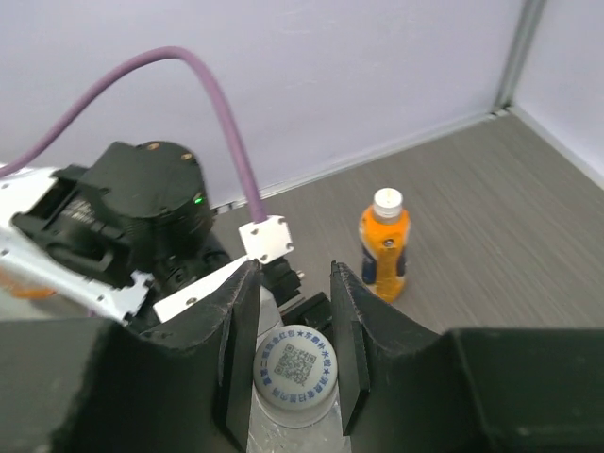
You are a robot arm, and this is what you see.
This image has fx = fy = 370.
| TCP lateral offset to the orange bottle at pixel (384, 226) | right 95 mm |
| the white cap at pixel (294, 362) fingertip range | 44 mm |
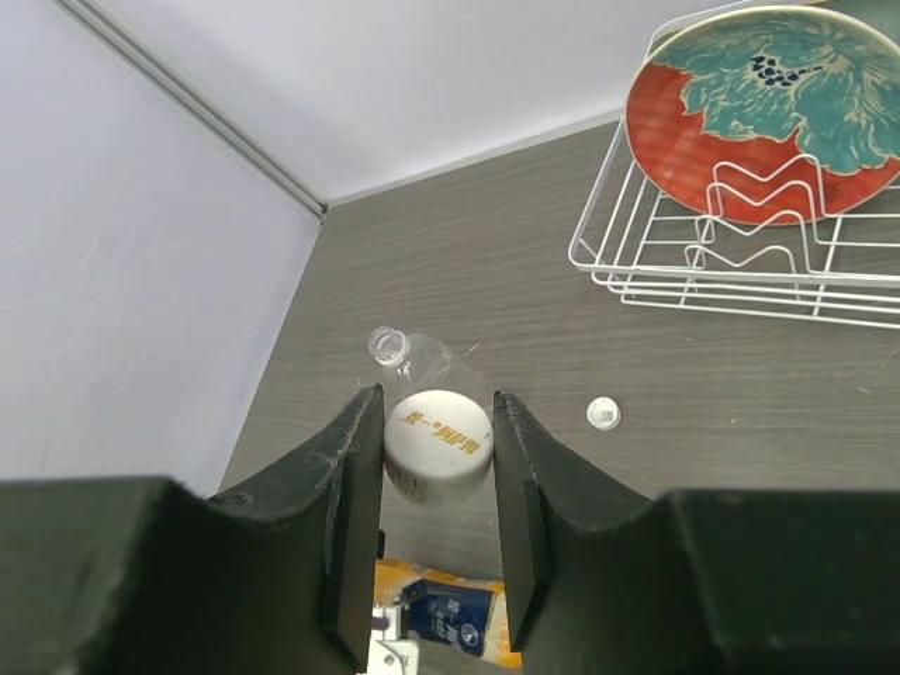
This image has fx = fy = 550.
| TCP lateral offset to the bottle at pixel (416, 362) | left 28 mm |
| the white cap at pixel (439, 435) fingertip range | 13 mm |
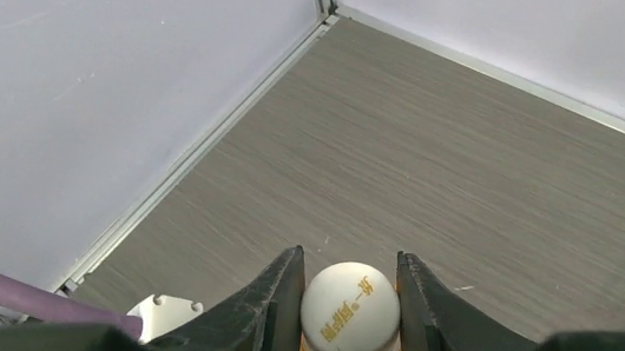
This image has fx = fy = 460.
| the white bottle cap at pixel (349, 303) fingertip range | 21 mm |
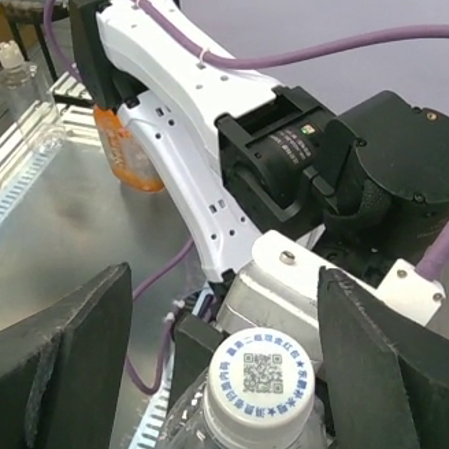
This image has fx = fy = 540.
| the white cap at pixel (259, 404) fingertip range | 35 mm |
